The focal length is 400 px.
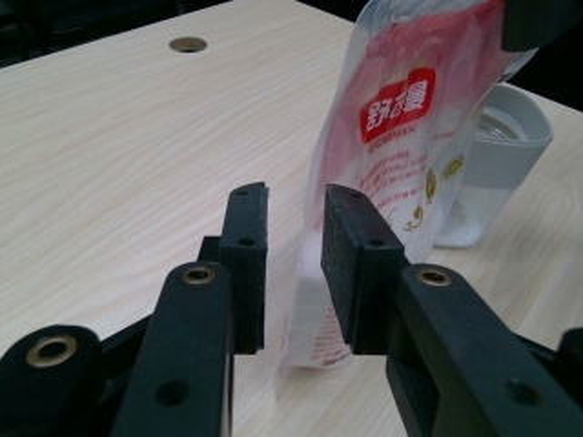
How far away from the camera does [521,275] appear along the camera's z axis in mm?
307

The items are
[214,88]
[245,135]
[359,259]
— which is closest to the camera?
[359,259]

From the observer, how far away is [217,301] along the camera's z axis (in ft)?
0.223

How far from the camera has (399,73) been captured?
0.401 feet

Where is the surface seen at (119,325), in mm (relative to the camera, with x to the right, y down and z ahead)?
(-108, 67, 241)

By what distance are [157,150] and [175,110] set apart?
0.227ft

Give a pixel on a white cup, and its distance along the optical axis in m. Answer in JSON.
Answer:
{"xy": [507, 150], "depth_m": 0.243}

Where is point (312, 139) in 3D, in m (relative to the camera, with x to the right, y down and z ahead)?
(0.020, -0.079, 0.399)

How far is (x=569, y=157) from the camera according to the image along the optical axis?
42.4 cm

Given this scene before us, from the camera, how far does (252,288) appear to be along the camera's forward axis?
0.273 feet

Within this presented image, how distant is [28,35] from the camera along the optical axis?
42.21 inches

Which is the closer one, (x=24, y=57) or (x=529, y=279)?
(x=529, y=279)

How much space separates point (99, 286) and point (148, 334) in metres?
0.227

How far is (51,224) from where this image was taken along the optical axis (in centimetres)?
28.8

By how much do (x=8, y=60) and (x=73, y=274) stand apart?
6.022ft

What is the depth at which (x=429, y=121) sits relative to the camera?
140mm

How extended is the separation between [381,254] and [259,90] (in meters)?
0.407

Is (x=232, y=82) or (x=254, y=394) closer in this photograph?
(x=254, y=394)
